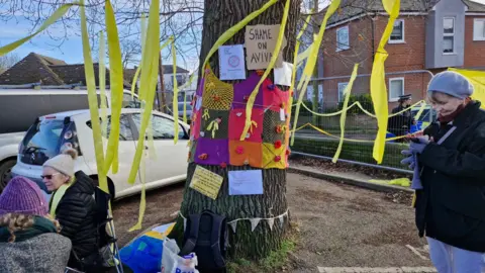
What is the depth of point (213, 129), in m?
3.205
